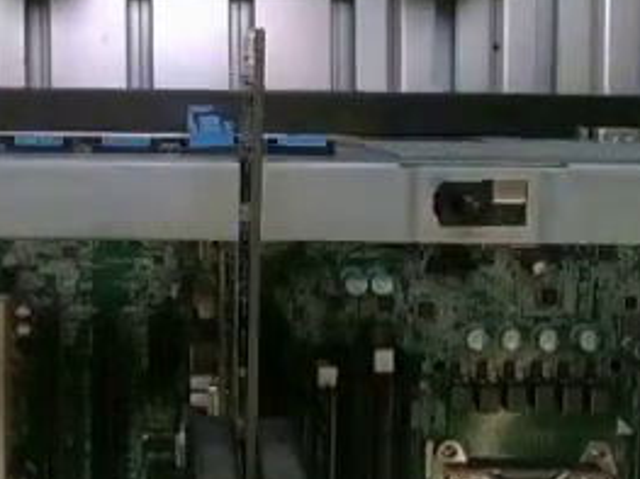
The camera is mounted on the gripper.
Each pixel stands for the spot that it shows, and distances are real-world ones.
the spot at pixel (3, 203) → the spot at pixel (590, 25) length: 11 inches
the spot at pixel (590, 25) depth (from camera): 15 inches
distance between the spot at pixel (327, 27) and the spot at pixel (52, 42): 4 inches
the spot at pixel (327, 27) camera range: 15 inches
